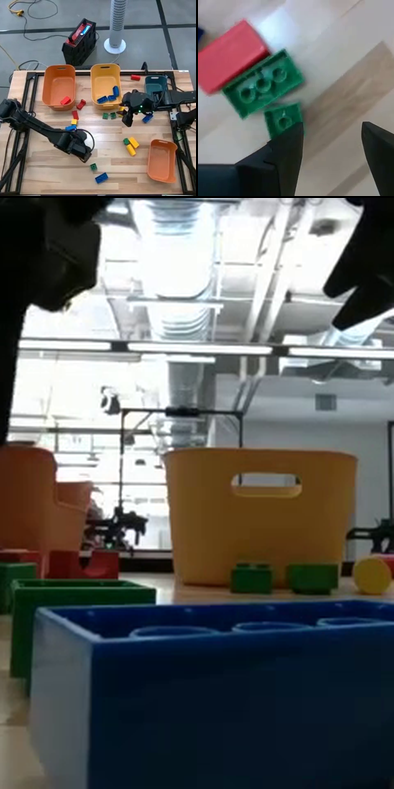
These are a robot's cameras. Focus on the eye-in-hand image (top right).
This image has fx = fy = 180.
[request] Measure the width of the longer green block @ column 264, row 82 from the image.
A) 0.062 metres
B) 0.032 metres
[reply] B)
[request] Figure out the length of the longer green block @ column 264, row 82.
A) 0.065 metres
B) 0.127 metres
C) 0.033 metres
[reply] A)
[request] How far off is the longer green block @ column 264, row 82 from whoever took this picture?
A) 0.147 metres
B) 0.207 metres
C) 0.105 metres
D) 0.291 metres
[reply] A)
